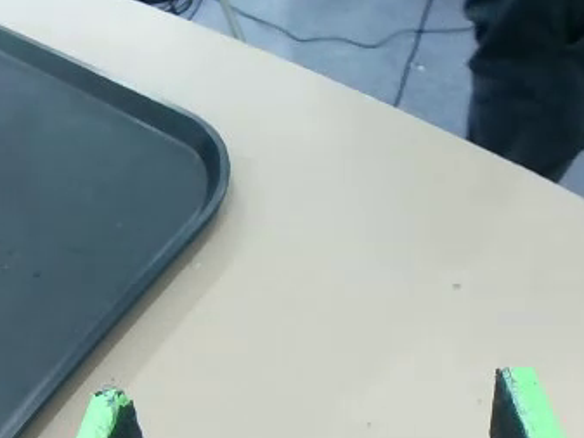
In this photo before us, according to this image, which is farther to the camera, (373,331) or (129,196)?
(129,196)

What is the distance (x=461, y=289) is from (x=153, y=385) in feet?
0.518

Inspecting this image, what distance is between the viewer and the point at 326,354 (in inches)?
11.30

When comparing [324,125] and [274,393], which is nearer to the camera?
[274,393]

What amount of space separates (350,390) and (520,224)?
137 millimetres

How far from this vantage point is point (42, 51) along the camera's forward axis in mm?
431

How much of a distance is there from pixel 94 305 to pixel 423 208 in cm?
18.3

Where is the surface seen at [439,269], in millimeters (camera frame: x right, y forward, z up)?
(75, 314, -25)

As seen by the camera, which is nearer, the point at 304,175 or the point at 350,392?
the point at 350,392

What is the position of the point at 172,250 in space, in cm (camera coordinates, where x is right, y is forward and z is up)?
(-6.0, 31.3, -1.5)

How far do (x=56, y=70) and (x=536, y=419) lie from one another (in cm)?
41.0

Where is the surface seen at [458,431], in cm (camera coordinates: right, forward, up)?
(7.2, 25.7, -9.3)

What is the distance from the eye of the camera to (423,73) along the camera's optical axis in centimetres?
165.0

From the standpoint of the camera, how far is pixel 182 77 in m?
0.434

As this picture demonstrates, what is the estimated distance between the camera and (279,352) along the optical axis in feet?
0.950

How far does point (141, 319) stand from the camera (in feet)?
0.999

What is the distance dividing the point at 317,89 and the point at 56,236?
0.193 m

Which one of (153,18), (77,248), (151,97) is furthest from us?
(153,18)

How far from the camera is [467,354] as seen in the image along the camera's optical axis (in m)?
0.282

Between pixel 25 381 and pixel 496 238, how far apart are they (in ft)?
0.832

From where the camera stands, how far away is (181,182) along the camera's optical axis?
13.93 inches

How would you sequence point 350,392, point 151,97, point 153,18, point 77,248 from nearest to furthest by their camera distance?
point 350,392, point 77,248, point 151,97, point 153,18

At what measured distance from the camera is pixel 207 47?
45.2 centimetres
